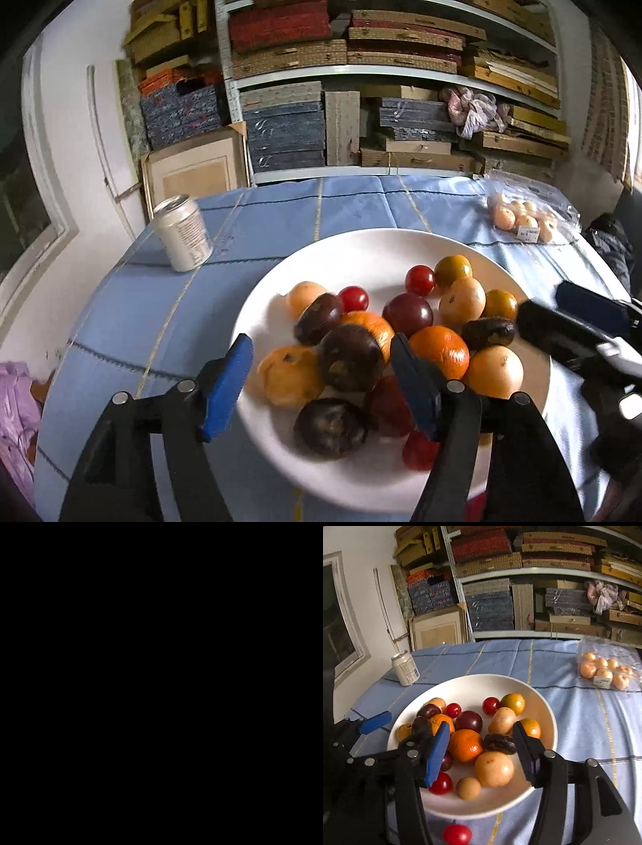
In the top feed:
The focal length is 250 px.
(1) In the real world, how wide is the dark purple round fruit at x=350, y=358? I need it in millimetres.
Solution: 37 mm
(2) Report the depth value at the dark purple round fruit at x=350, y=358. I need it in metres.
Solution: 0.13 m
